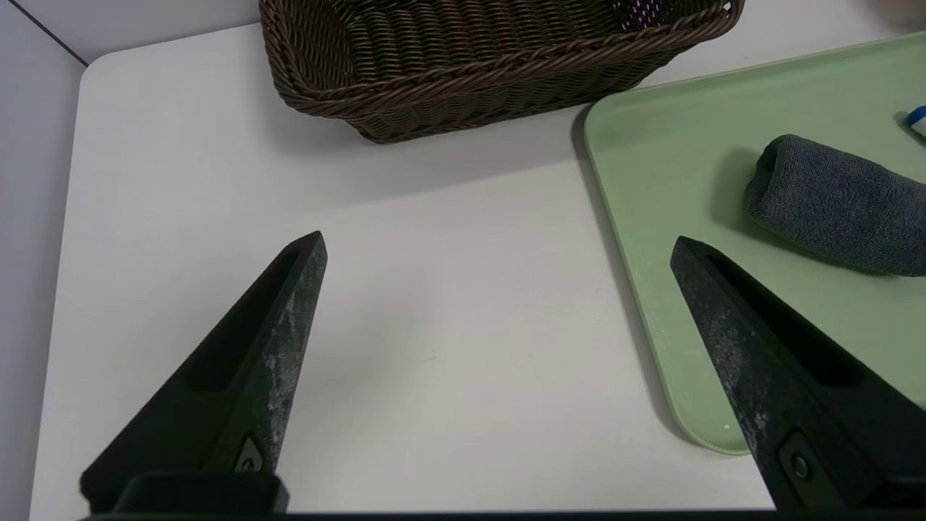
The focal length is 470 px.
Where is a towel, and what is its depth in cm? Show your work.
Location: (839, 203)
Edge pixels: (826, 261), (860, 157)
Span in pixels = √((860 - 826)² + (261 - 157)²) = 109 px
Real span ≈ 6.9 cm
Distance from the camera = focal length · real span / span in pixels = 470 · 6.9 / 109 = 29.8 cm
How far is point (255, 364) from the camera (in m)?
0.08
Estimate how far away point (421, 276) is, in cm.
34.2
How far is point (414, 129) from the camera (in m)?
0.36
